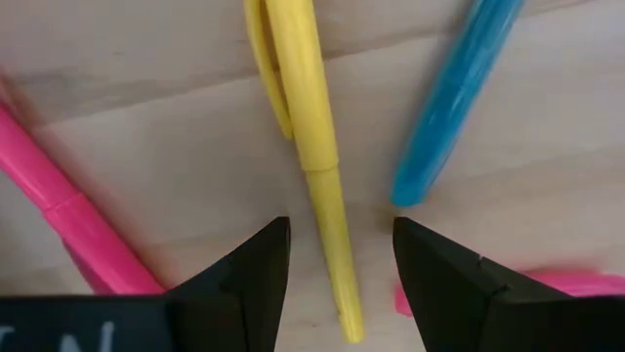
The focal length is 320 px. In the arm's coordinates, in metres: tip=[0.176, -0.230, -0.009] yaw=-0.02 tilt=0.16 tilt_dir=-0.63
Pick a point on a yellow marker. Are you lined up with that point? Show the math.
Yellow marker: pixel (316, 186)
Spot straight below the gripper: (344, 234)
Gap right in the image ~ -0.010 m
Gap up in the image ~ 0.020 m
Image right, in the arm's axes = (cos(yaw), sin(yaw)) = (cos(-0.02), sin(-0.02)) = (1.000, -0.020)
Image up, in the arm's axes = (-sin(yaw), cos(yaw)) = (0.020, 1.000)
Move = gap right * image right + gap up * image up = -0.010 * (1.000, -0.020) + 0.020 * (0.020, 1.000) = (-0.010, 0.020) m
New position = tip + move = (0.176, -0.230) + (-0.010, 0.020) = (0.166, -0.210) m
Distance to move = sqrt((-0.010)**2 + 0.020**2) = 0.022 m
Lined up (within 0.02 m)? 0.022 >= 0.02, so no
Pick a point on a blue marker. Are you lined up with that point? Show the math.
Blue marker: pixel (455, 98)
Spot straight below the gripper: (344, 234)
Gap right in the image ~ 0.029 m
Gap up in the image ~ 0.047 m
Image right, in the arm's axes = (cos(yaw), sin(yaw)) = (cos(-0.02), sin(-0.02)) = (1.000, -0.020)
Image up, in the arm's axes = (-sin(yaw), cos(yaw)) = (0.020, 1.000)
Move = gap right * image right + gap up * image up = 0.029 * (1.000, -0.020) + 0.047 * (0.020, 1.000) = (0.030, 0.046) m
New position = tip + move = (0.176, -0.230) + (0.030, 0.046) = (0.206, -0.184) m
Distance to move = sqrt(0.030**2 + 0.046**2) = 0.055 m
Lined up (within 0.02 m)? 0.055 >= 0.02, so no
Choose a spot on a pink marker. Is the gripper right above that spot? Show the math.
Pink marker: pixel (69, 215)
Spot straight below the gripper: (344, 234)
Gap right in the image ~ -0.088 m
Gap up in the image ~ 0.012 m
Image right, in the arm's axes = (cos(yaw), sin(yaw)) = (cos(-0.02), sin(-0.02)) = (1.000, -0.020)
Image up, in the arm's axes = (-sin(yaw), cos(yaw)) = (0.020, 1.000)
Move = gap right * image right + gap up * image up = -0.088 * (1.000, -0.020) + 0.012 * (0.020, 1.000) = (-0.088, 0.014) m
New position = tip + move = (0.176, -0.230) + (-0.088, 0.014) = (0.088, -0.216) m
Distance to move = sqrt((-0.088)**2 + 0.014**2) = 0.089 m
Lined up (within 0.02 m)? 0.089 >= 0.02, so no
